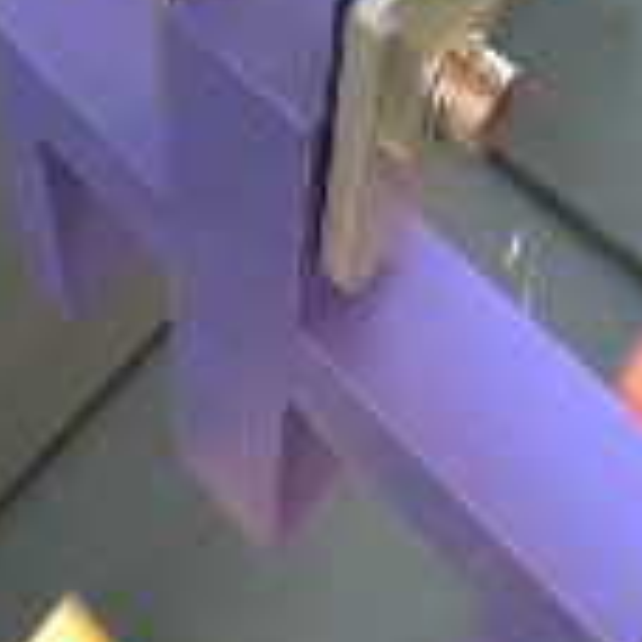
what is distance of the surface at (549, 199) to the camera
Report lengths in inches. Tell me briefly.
It's 22.4 inches away.

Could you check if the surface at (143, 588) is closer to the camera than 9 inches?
no

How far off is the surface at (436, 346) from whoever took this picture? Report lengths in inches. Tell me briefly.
The depth is 5.9 inches.

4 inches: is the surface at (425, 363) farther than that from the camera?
yes

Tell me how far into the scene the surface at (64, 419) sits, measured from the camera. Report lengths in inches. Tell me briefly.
It's 17.7 inches away.

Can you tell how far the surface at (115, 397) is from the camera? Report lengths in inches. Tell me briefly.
Roughly 18.6 inches.

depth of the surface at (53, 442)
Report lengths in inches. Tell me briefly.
Depth: 17.9 inches.

